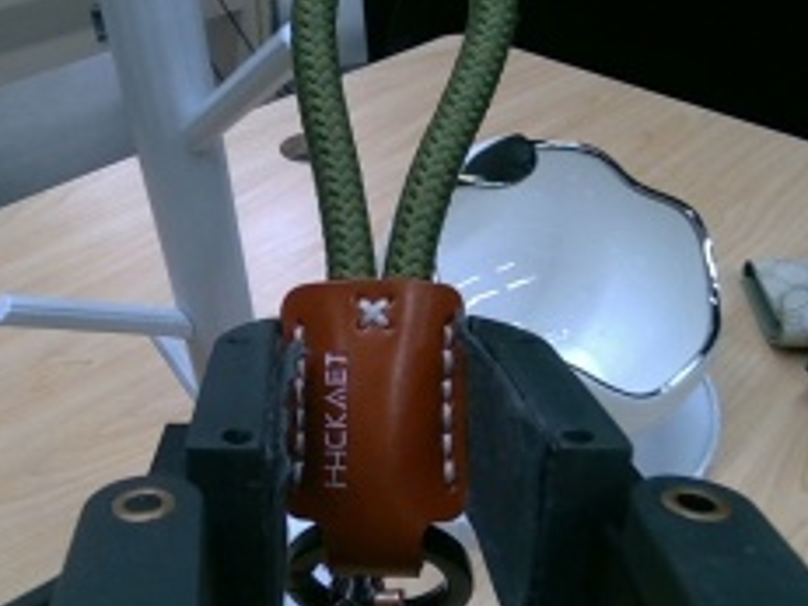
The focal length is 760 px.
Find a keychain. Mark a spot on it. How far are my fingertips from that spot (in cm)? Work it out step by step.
Where the fingertips would meet: pixel (362, 390), depth ≈ 11.4 cm
Keychain: pixel (372, 418), depth ≈ 9.6 cm
Forward = object depth − fingertip depth = 9.6 − 11.4 = -1.8 cm
Right of the fingertips ≈ 0.0 cm
Down from the fingertips ≈ 0.2 cm
Straight-line distance = √(forward² + right² + down²) = √((-1.8)² + 0.0² + 0.2²) = 1.8 cm
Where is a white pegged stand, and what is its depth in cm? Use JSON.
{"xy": [159, 148], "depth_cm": 16.4}
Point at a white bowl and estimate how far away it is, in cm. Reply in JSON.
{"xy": [589, 271], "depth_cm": 34.1}
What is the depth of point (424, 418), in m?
0.097
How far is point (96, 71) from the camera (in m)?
2.398
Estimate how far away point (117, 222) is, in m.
0.498
